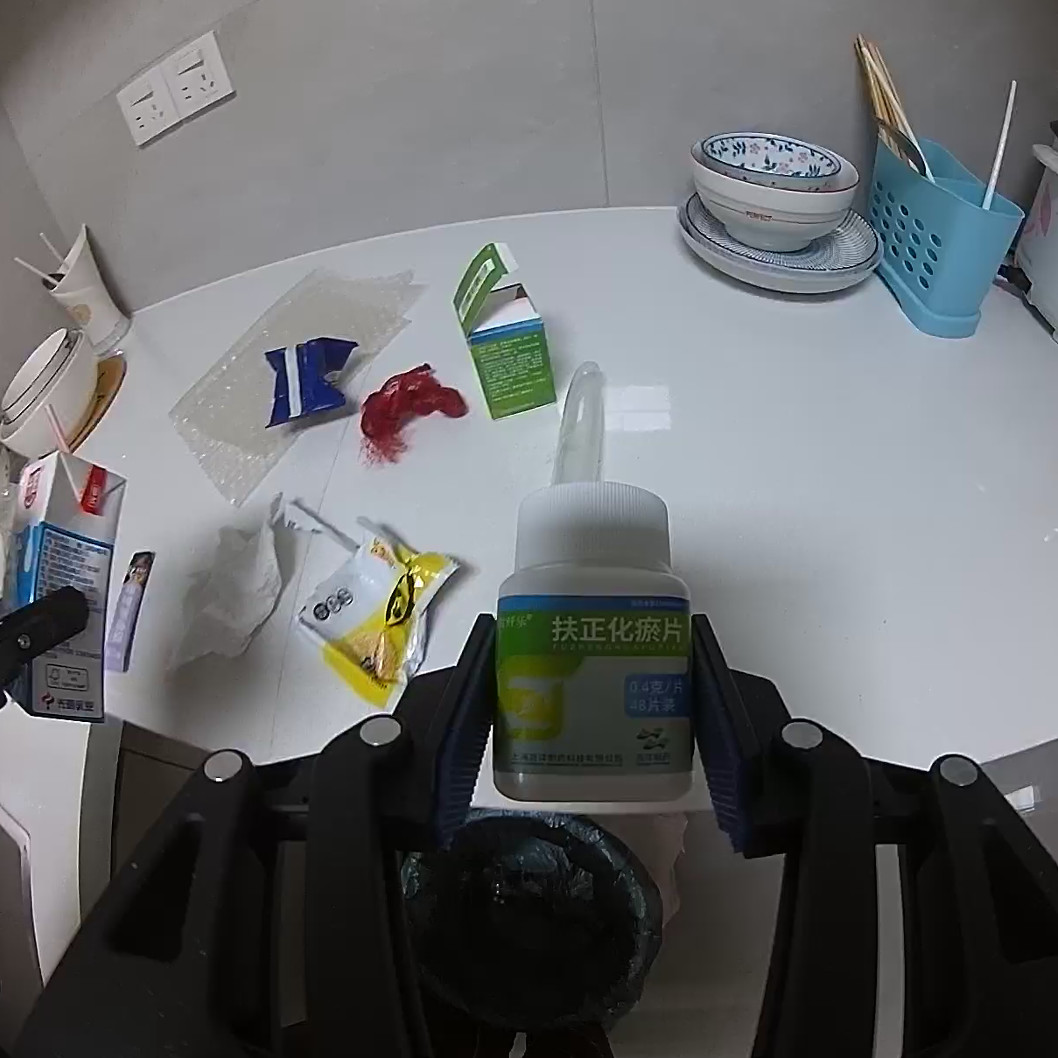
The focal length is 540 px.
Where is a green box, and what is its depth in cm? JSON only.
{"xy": [503, 329], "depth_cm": 30.6}
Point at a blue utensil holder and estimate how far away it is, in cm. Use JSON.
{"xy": [945, 246], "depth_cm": 32.8}
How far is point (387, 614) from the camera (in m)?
0.28
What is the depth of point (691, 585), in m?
0.29
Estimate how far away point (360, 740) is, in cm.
7.0
